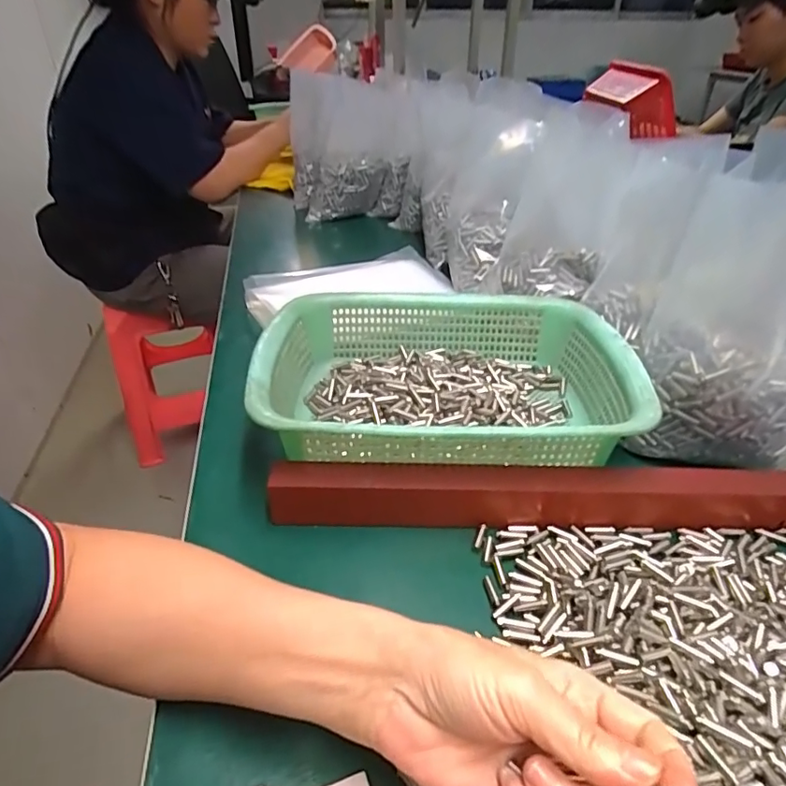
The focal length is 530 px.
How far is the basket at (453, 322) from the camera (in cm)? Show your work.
Edges: (246, 379), (655, 390)
Actual span ≈ 34.6 cm
Span in pixels = sqrt((655 - 246)^2 + (390 - 379)^2) = 409 px
Distance from the camera = focal length * actual span / span in pixels = 530 * 34.6 / 409 = 44.8 cm
